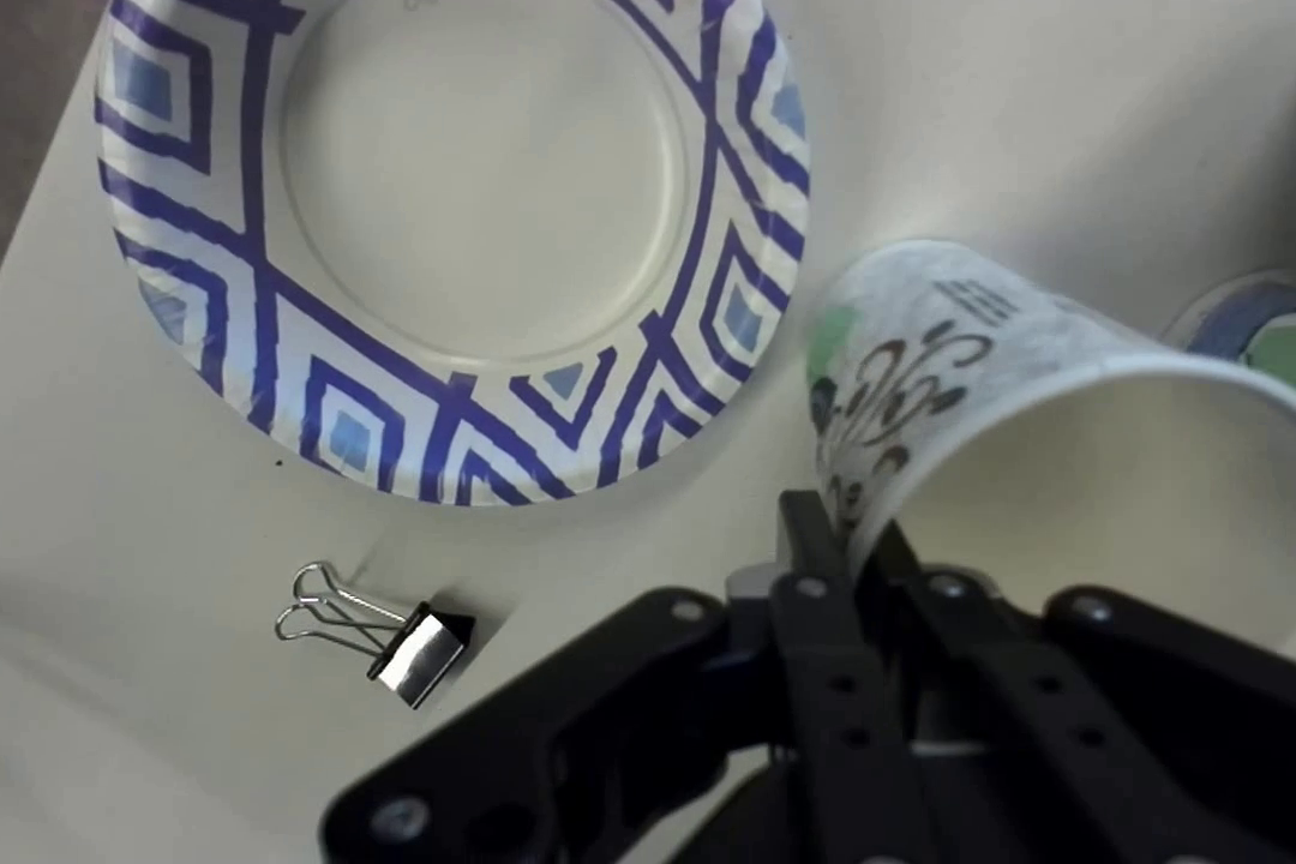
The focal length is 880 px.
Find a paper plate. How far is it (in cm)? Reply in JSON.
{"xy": [461, 196], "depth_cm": 21.9}
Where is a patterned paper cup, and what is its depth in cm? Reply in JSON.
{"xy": [1074, 457], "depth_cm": 20.2}
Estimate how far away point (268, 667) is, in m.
0.29
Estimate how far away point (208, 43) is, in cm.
17.9
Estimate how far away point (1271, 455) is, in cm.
16.4
